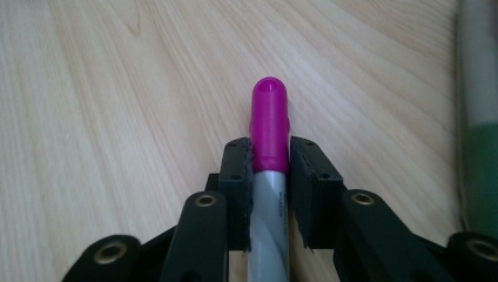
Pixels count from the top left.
the magenta cap - width: 1.5 centimeters
depth at the magenta cap: 9.5 centimeters
